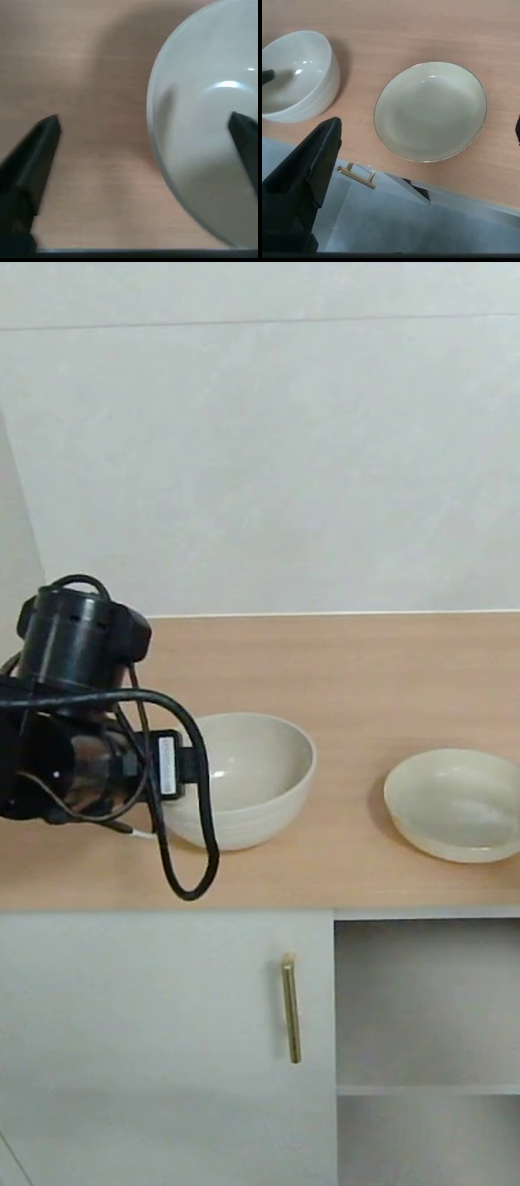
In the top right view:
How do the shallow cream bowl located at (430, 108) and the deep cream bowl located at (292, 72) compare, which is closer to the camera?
The shallow cream bowl is closer to the camera.

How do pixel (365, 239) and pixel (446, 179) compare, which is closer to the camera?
Pixel (446, 179) is closer to the camera.

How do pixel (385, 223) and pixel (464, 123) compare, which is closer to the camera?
Pixel (464, 123) is closer to the camera.

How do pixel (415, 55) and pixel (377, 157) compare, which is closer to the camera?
Pixel (377, 157) is closer to the camera.

